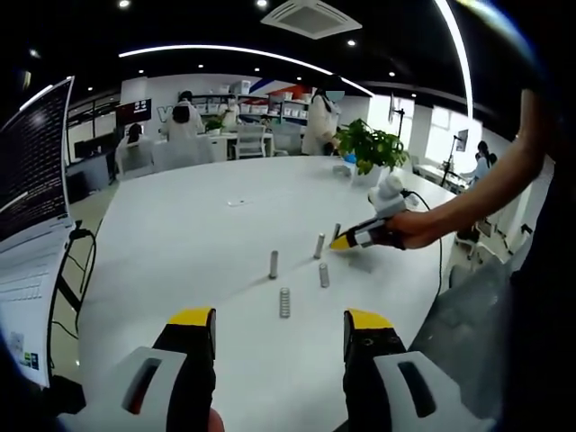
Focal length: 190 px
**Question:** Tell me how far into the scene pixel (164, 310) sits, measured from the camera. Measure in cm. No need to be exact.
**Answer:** 24 cm

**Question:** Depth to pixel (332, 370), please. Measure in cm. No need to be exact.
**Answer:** 19 cm

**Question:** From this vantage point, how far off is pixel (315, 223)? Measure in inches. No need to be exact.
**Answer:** 20 in

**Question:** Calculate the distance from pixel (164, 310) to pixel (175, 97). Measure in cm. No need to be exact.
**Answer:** 569 cm

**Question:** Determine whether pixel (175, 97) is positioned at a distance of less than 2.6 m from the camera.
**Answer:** no

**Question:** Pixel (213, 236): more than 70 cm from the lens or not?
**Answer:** no

